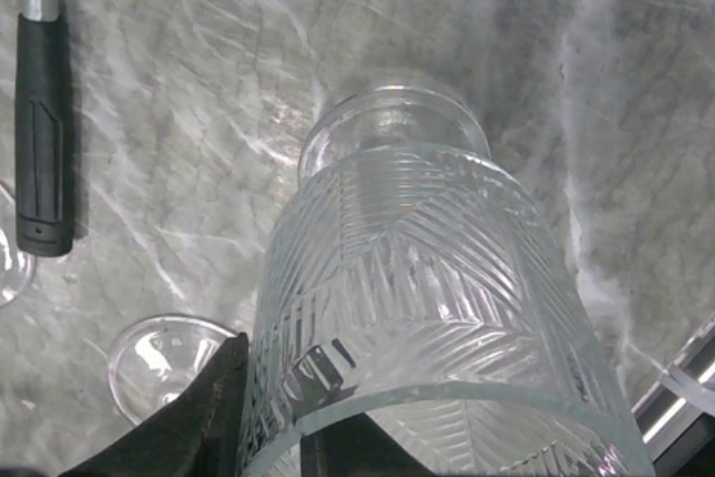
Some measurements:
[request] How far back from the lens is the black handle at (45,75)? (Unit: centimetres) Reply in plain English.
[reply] Along the camera's viewing axis, the black handle at (45,75) is 19.5 centimetres out.
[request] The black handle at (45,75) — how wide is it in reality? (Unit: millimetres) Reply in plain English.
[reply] Measured across, the black handle at (45,75) comes to 18 millimetres.
